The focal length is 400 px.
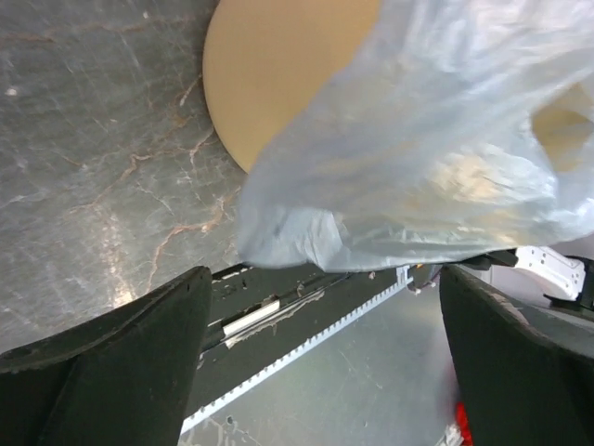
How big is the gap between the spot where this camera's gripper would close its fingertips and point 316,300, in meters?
0.322

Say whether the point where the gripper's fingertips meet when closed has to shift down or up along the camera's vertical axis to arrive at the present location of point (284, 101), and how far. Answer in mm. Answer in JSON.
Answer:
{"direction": "up", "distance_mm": 100}

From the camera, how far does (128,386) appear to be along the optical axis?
90 mm

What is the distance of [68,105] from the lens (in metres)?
0.276

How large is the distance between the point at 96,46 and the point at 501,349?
0.305 m

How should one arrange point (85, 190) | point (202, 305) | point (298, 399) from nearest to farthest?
point (202, 305), point (85, 190), point (298, 399)

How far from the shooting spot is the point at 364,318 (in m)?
0.538

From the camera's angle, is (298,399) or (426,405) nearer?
(298,399)

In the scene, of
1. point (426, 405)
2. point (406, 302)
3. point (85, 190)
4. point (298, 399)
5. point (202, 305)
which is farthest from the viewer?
point (426, 405)

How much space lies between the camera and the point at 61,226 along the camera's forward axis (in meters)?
0.283

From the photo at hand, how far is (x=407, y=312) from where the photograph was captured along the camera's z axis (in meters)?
0.617

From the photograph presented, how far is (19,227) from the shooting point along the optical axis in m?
0.267

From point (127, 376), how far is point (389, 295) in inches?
20.37

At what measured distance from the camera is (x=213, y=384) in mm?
380

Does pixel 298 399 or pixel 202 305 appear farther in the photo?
pixel 298 399

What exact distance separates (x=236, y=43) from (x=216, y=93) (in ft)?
0.138

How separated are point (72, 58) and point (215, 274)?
0.197 metres

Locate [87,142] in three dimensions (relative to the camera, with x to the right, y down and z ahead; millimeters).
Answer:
(-143, -55, 287)

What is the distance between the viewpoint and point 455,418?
31.79 inches

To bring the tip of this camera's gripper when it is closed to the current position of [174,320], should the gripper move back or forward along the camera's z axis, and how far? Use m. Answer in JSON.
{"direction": "back", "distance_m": 0.033}

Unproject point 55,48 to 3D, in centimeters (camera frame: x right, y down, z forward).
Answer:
(-15.3, -11.1, 26.7)

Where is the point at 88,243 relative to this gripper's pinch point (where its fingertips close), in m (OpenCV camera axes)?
(-0.158, -0.004, 0.147)

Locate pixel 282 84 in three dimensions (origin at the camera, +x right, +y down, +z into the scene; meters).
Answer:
(-0.009, -0.091, 0.264)

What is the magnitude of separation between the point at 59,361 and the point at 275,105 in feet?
0.759

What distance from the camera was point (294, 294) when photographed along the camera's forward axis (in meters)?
0.442

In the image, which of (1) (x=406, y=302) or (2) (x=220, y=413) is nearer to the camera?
(2) (x=220, y=413)

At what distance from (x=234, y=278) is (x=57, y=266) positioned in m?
0.147
